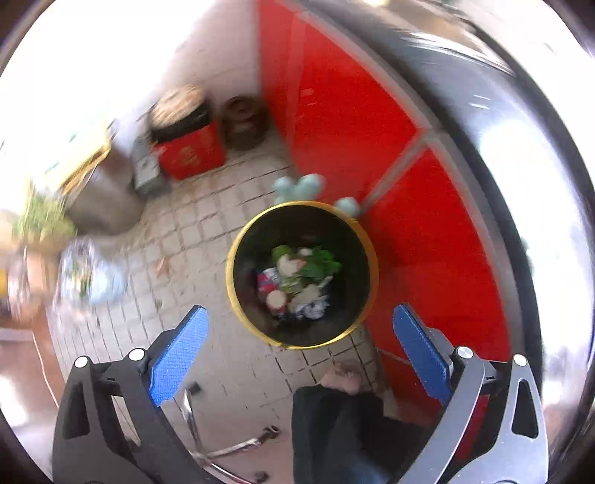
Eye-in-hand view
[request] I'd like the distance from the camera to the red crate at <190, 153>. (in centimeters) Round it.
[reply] 78
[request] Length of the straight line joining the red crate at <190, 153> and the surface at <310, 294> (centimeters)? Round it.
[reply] 71
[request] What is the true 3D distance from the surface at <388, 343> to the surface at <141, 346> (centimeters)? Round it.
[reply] 96
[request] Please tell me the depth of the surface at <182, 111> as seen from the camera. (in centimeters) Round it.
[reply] 62
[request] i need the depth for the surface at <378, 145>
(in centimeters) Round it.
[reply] 33
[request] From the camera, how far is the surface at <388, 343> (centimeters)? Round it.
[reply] 59
